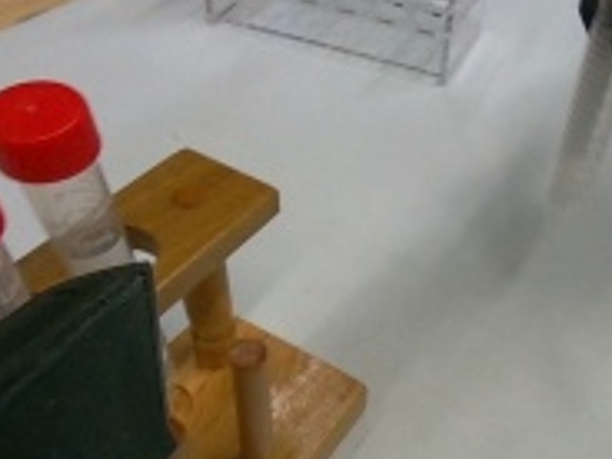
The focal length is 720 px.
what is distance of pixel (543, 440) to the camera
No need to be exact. 24 cm
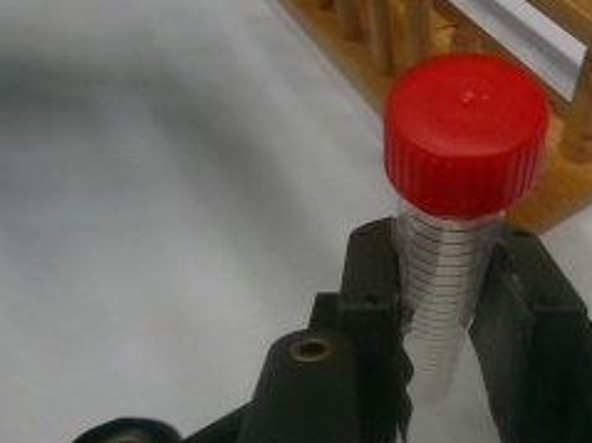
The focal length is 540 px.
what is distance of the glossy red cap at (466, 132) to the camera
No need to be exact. 5 cm
